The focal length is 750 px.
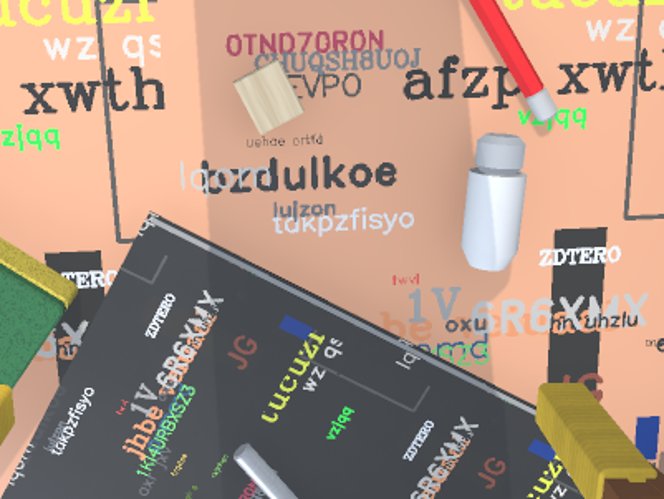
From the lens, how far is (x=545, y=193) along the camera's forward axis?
0.983 feet

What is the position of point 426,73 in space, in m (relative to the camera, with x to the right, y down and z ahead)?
(0.036, -0.066, 0.282)

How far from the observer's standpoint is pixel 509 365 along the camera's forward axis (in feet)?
1.046

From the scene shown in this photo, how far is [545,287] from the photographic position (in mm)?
311

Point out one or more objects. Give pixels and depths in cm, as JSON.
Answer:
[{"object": "plug", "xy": [494, 203], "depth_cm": 27.7}, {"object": "book", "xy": [325, 423], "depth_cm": 30.1}, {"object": "block", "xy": [269, 96], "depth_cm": 26.8}]

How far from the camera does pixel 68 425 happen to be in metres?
0.290

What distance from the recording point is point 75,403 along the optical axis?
28.8cm

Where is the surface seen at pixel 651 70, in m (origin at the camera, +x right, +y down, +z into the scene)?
(0.122, -0.069, 0.290)

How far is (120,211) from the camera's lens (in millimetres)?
284

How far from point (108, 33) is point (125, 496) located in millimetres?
181

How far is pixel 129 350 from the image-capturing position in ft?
0.932

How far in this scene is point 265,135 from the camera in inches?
11.09
